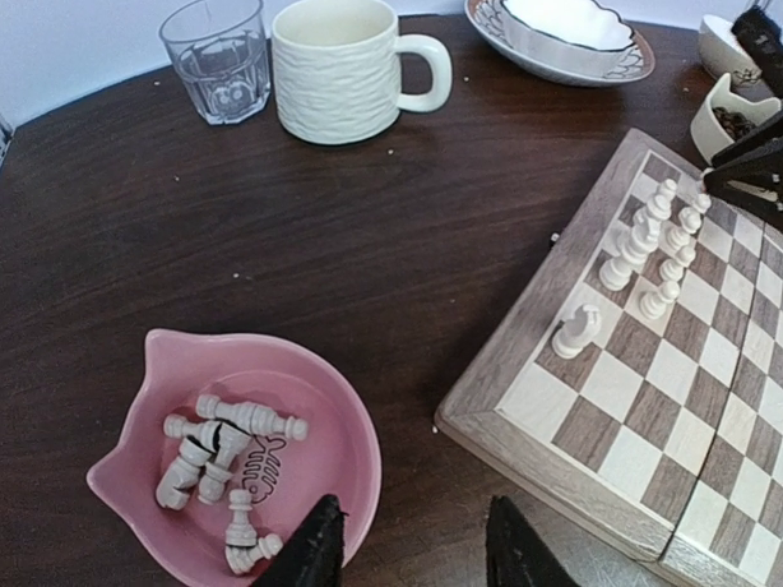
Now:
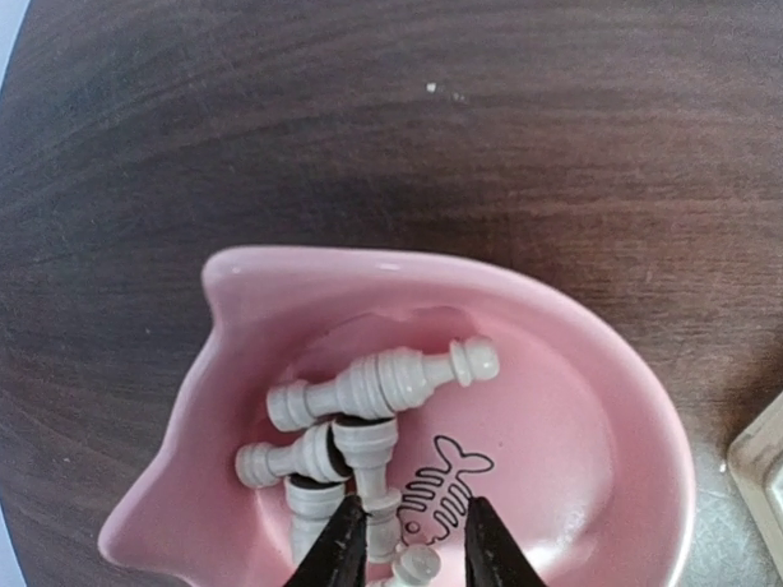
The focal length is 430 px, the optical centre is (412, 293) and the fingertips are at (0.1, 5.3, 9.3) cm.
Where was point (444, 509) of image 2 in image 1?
[267, 474]
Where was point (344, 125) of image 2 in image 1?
[196, 300]
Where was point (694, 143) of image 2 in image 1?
[369, 270]
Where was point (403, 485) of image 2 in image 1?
[243, 465]
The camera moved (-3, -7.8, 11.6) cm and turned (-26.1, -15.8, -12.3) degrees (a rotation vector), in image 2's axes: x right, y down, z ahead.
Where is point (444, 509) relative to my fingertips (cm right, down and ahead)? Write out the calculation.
Same point in image 1: (267, 474)
Lens distortion: large, but it has little effect on this depth
With the camera's turn undone = (267, 474) rotated by (26.1, 15.8, 12.3) degrees = (386, 246)
Disparity in y = 246 − 509 = -263 px
Pixels from centre = 246 − 293 = -47 px
Depth = (focal length × move down − pixels from centre × move ahead) / disparity = (430 × (-7.8) − (-47) × 11.6) / (-263) = (-3354 − (-545.2)) / (-263) = -2808.8 / (-263) = 10.7 cm
Right of the camera ≈ 0.9 cm
Down from the camera ≈ 5.9 cm
Offset = (right, down, depth) − fingertips = (0.9, 5.9, 10.7) − (0.1, 5.3, 9.3) = (0.8, 0.6, 1.4) cm
If I closed now, would that point be between the fingertips? maybe
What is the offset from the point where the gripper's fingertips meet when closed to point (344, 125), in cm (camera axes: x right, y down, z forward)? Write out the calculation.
Same point in image 1: (196, 300)
Lens distortion: too large to triangulate
Depth by eye ≈ 12.7 cm
Right of the camera ≈ -2.1 cm
Down from the camera ≈ -5.3 cm
Offset = (right, down, depth) − fingertips = (-2.1, -5.3, 12.7) − (0.1, 5.3, 9.3) = (-2.2, -10.6, 3.4) cm
If I closed now, would that point be between the fingertips? no
